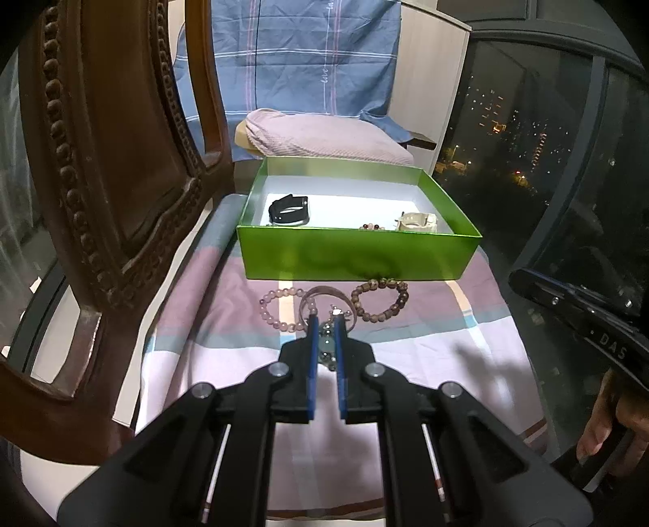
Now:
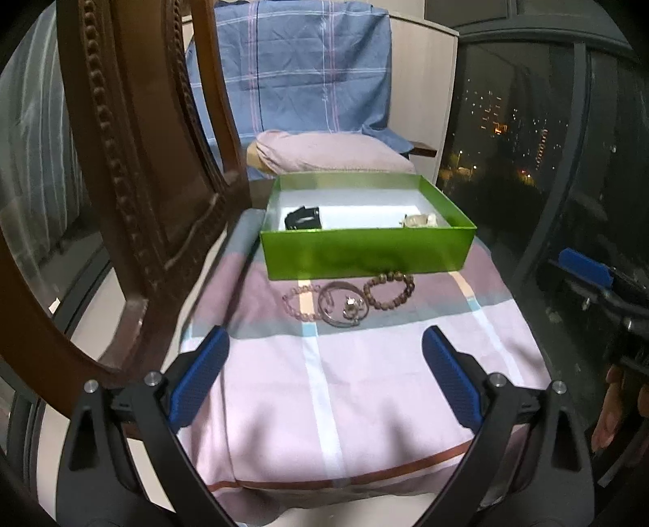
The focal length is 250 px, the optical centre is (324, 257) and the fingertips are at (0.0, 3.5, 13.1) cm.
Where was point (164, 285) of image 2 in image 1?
[120, 293]
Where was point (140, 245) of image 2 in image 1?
[92, 248]
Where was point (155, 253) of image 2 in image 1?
[109, 256]
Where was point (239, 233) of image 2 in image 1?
[216, 222]
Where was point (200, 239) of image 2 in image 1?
[167, 233]
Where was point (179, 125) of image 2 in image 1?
[151, 100]
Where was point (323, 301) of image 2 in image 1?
[304, 309]
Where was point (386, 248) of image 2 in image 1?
[379, 251]
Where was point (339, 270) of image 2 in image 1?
[326, 272]
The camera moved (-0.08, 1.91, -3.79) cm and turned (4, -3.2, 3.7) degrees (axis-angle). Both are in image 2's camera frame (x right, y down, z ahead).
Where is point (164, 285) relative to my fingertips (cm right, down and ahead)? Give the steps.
Same point in image 1: (120, 293)
Lens distortion: too large to triangulate
Depth by eye ≈ 16.9 cm
Right of the camera ≈ -12.9 cm
Down from the camera ≈ 2.3 cm
Offset = (right, down, depth) - fingertips = (-12.9, 2.3, 16.9) - (0.0, 3.5, 13.1) = (-12.9, -1.2, 3.8) cm
Between the fingers? no
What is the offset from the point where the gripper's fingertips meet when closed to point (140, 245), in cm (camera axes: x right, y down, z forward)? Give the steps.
Same point in image 1: (92, 248)
Lens distortion: too large to triangulate
Depth by eye ≈ 14.5 cm
Right of the camera ≈ -13.3 cm
Down from the camera ≈ -0.8 cm
Offset = (right, down, depth) - fingertips = (-13.3, -0.8, 14.5) - (0.0, 3.5, 13.1) = (-13.3, -4.3, 1.4) cm
Between the fingers? no
